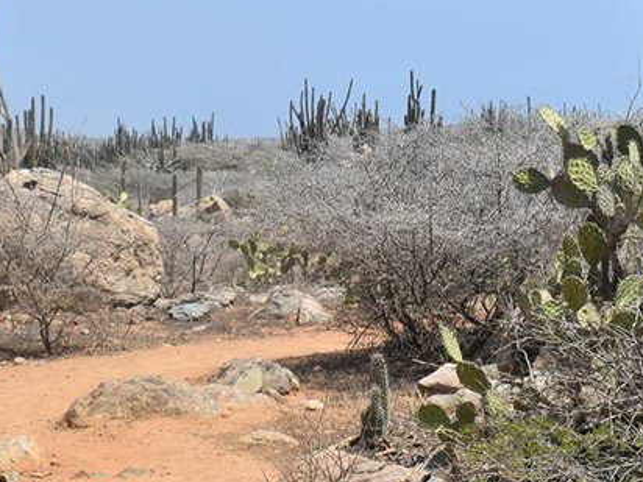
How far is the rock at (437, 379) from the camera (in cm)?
1058.6
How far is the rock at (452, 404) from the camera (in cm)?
1025.8
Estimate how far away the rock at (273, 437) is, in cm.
1127.3
